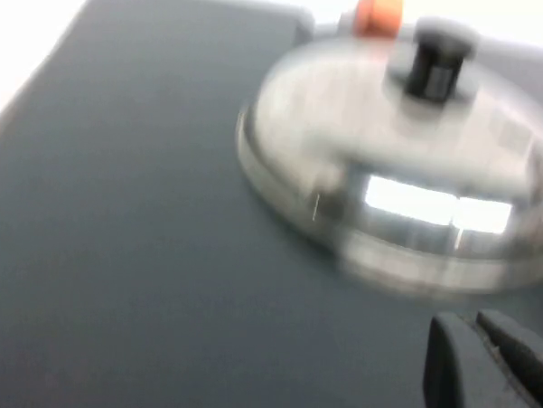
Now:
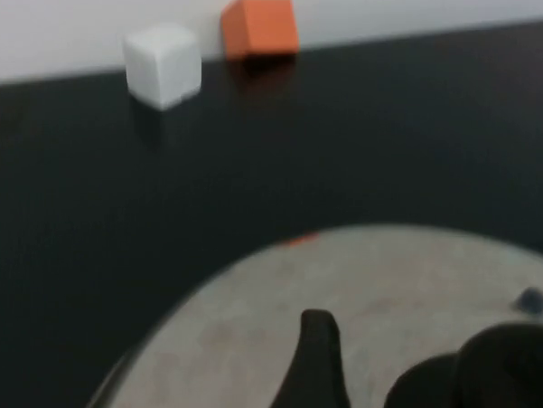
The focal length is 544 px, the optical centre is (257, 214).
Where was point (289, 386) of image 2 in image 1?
on the gripper
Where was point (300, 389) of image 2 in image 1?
on the gripper
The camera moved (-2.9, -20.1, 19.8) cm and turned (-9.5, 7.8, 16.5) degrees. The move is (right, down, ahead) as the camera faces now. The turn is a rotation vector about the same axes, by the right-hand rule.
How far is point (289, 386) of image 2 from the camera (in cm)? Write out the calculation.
In image 1: it moves with the camera, so can't triangulate
Estimated depth ~ 8.1 cm
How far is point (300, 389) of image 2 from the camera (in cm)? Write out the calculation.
In image 1: it moves with the camera, so can't triangulate
Estimated depth ~ 8.0 cm
